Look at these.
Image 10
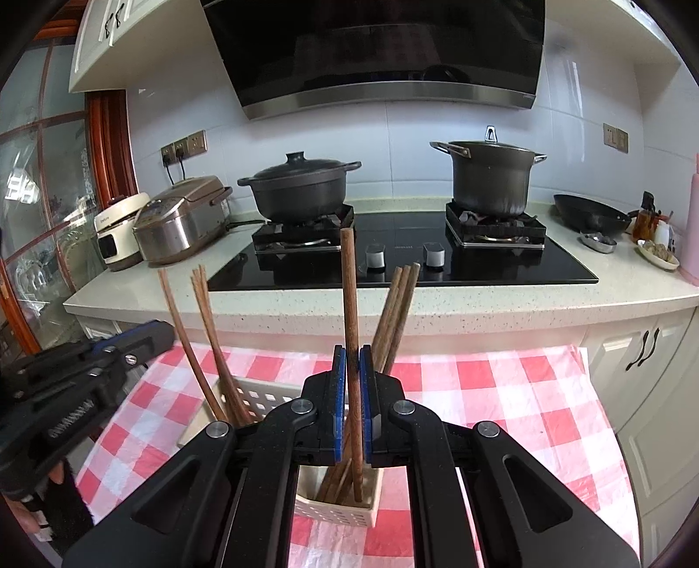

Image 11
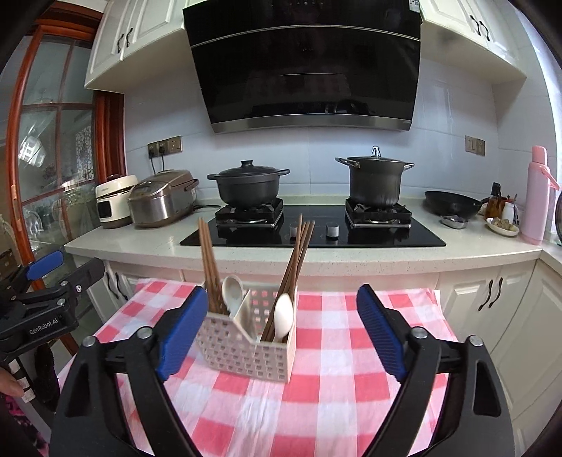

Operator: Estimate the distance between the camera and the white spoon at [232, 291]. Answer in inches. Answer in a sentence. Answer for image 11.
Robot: The camera is separated from the white spoon at [232, 291] by 12 inches.
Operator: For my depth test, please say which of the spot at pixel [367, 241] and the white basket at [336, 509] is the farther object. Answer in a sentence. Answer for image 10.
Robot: Of the spot at pixel [367, 241] and the white basket at [336, 509], the more distant from the viewpoint is the spot at pixel [367, 241].
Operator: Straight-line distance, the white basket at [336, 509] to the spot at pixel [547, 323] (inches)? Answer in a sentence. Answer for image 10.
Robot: The real-world distance between the white basket at [336, 509] and the spot at pixel [547, 323] is approximately 15 inches.
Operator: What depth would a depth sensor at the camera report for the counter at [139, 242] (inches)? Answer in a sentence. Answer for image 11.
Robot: Seen from the camera, the counter at [139, 242] lies at a depth of 25 inches.
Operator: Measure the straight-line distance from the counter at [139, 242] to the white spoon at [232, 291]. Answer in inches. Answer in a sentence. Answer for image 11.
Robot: Going straight from the counter at [139, 242] to the white spoon at [232, 291] covers 22 inches.
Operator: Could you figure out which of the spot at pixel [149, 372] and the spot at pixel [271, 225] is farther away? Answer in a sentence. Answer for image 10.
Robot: Between the spot at pixel [149, 372] and the spot at pixel [271, 225], the one lying at greater depth is the spot at pixel [271, 225].
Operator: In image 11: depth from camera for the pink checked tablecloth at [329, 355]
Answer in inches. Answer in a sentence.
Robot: The pink checked tablecloth at [329, 355] lies at roughly 13 inches from the camera.
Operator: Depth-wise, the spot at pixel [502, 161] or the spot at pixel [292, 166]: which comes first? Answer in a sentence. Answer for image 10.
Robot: Between the spot at pixel [502, 161] and the spot at pixel [292, 166], the one more in the foreground is the spot at pixel [502, 161].
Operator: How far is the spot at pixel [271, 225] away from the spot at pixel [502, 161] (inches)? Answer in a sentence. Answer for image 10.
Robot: Going straight from the spot at pixel [271, 225] to the spot at pixel [502, 161] covers 21 inches.
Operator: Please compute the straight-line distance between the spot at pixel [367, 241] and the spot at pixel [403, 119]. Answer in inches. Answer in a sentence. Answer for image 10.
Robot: The 3D distance between the spot at pixel [367, 241] and the spot at pixel [403, 119] comes to 18 inches.
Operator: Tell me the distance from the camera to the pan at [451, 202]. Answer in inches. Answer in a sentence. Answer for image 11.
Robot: By my estimate, the pan at [451, 202] is 27 inches from the camera.
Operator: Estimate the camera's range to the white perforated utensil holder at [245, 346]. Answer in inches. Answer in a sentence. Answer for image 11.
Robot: By my estimate, the white perforated utensil holder at [245, 346] is 10 inches from the camera.
